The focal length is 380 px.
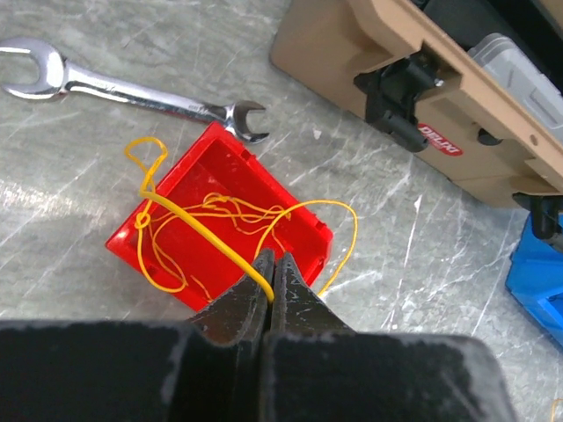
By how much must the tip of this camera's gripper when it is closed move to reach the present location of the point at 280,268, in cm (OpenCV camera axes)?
(0.1, 0.0, -2.8)

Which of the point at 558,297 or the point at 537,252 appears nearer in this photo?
the point at 537,252

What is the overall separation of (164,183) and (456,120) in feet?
0.931

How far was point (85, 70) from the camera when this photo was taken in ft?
1.028

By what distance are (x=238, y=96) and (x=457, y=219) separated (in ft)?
1.185

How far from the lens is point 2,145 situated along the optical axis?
28.9 cm

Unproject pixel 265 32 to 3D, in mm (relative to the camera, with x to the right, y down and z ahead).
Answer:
(-17, -187, 399)

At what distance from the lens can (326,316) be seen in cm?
8.4

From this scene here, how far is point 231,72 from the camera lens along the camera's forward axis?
0.379m

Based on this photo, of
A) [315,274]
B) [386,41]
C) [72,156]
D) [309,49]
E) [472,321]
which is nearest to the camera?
[386,41]

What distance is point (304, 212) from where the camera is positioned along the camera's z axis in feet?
1.062

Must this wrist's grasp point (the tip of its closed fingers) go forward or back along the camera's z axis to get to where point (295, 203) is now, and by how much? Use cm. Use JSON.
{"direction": "forward", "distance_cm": 16.9}

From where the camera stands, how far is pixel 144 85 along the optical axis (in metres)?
0.337

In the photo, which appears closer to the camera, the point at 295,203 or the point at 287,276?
the point at 287,276

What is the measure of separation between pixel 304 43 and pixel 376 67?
79 mm

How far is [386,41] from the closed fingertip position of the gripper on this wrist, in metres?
0.194

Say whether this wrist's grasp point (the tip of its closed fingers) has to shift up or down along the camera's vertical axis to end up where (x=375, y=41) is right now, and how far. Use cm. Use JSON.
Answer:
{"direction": "up", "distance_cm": 15.0}

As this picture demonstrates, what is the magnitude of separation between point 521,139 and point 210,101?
0.283 metres

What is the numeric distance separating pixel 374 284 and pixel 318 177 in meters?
0.150

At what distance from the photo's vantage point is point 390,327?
18.54 inches

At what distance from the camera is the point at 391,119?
271 millimetres

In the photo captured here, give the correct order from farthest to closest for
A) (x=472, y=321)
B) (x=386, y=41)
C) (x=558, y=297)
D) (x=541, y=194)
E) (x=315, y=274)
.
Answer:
(x=558, y=297) > (x=472, y=321) > (x=541, y=194) > (x=315, y=274) > (x=386, y=41)

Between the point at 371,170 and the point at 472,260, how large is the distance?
233 millimetres

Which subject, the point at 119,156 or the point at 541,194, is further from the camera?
the point at 541,194

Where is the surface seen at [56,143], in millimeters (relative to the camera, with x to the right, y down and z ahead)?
(-178, -54, 306)

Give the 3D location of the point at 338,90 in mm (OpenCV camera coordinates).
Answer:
(59, -125, 390)

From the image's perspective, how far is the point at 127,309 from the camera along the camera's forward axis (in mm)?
327
